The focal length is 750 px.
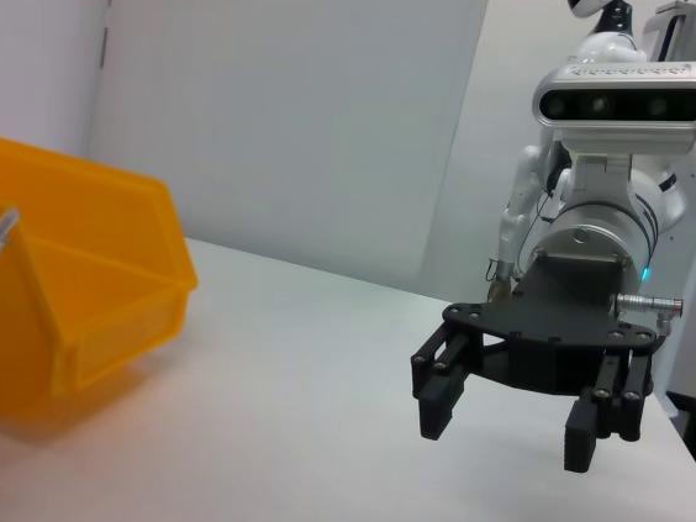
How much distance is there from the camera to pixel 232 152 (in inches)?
33.03

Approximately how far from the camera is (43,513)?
1.105 feet

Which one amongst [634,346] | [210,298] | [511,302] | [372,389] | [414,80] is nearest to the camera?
[634,346]

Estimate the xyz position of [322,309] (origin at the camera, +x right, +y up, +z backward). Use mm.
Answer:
(-23, -45, -693)

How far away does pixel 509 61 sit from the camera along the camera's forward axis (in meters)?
2.441

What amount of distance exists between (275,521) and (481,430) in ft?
0.636

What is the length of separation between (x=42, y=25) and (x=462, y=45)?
1.339 feet

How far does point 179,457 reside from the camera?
40.4 cm

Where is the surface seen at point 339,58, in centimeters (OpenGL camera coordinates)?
(-0.9, 21.5, -79.7)

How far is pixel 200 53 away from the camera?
2.693 feet

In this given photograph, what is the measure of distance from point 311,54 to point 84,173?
14.58 inches

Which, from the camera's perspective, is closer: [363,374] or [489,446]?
[489,446]

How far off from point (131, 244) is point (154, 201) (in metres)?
0.034

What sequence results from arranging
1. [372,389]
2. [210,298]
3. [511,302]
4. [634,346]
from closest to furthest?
[634,346] < [511,302] < [372,389] < [210,298]

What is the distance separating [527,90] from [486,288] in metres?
0.673

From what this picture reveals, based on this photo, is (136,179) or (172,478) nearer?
(172,478)

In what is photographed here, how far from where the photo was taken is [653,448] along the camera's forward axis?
547 millimetres

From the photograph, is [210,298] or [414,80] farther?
[414,80]

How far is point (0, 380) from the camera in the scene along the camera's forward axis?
1.288 feet

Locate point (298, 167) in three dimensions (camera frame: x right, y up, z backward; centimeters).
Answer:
(-5.5, 10.4, -83.1)

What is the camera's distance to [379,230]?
0.831 meters

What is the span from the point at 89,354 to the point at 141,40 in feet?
1.738

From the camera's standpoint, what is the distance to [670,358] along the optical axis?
198.8 cm
